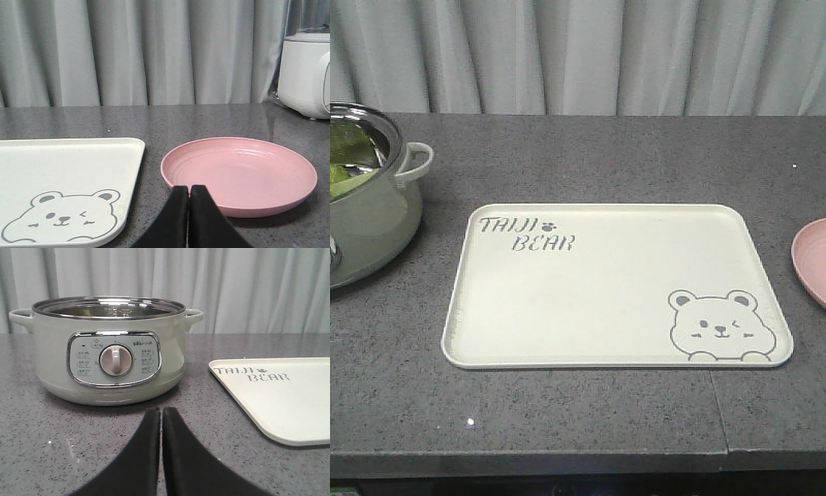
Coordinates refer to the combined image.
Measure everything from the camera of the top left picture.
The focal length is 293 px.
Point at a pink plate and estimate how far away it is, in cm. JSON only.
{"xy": [237, 172], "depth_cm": 41.1}
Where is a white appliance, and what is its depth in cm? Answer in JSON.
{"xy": [329, 66], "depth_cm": 57.5}
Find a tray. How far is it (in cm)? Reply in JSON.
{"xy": [60, 190], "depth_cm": 37.7}
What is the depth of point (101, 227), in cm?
30.6
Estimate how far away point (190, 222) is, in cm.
9.6
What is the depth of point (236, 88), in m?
0.798
